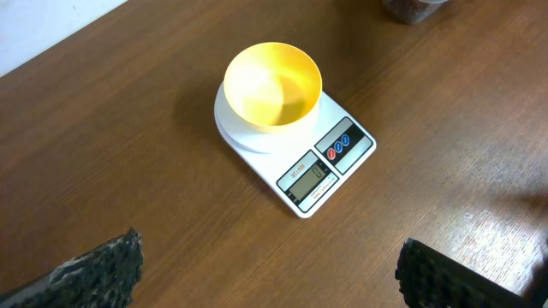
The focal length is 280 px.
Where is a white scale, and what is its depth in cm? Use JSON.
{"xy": [305, 162], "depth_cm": 37.4}
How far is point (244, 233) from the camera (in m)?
0.363
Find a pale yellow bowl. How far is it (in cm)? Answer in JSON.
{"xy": [272, 77], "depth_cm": 39.0}
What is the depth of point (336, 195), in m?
0.381
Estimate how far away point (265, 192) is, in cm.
38.1
